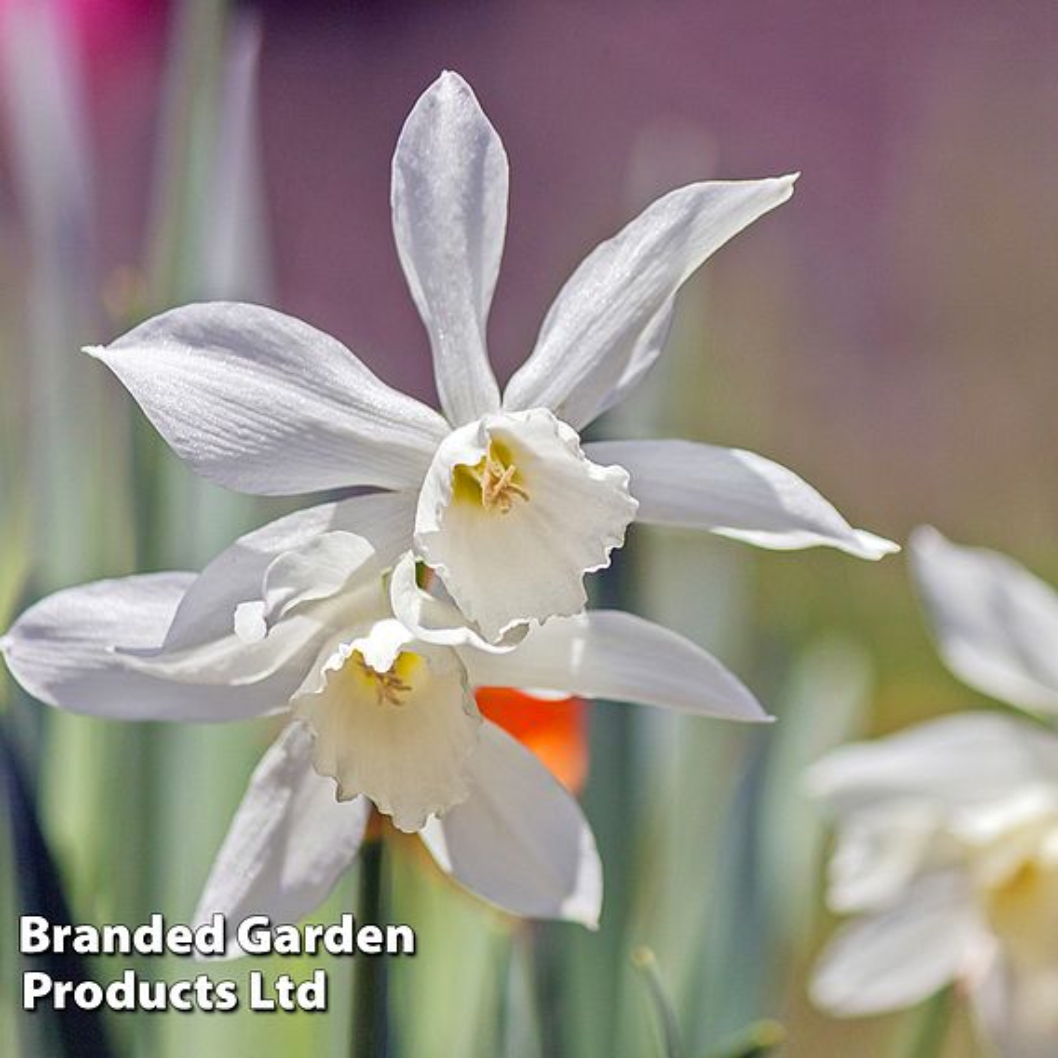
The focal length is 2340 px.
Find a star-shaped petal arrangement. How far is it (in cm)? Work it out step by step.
Location: (485, 442)
Opposite edges: (94, 347), (893, 548)
Size in the image = sqrt((893 - 94)**2 + (548 - 347)**2) = 824 px
Actual size ~ 6.1 cm
Distance = focal length * actual size / size in the image = 2340 * 6.1 / 824 = 17.3 cm
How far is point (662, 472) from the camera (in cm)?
17.7
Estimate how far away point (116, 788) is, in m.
0.23
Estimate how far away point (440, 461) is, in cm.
17.2
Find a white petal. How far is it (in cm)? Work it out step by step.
Location: (271, 403)
Opposite edges: (88, 351), (431, 455)
Size in the image = sqrt((431 - 88)**2 + (455 - 351)**2) = 358 px
Actual size ~ 2.6 cm
Distance = focal length * actual size / size in the image = 2340 * 2.6 / 358 = 17.0 cm
